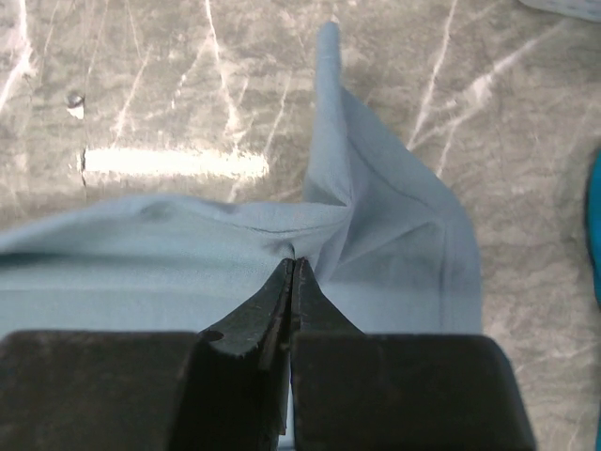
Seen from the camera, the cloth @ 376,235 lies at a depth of 212 mm.
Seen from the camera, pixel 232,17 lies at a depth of 208 mm.
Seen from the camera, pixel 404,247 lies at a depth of 215 mm.
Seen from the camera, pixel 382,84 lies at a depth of 208 mm.
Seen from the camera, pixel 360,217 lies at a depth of 211 mm.
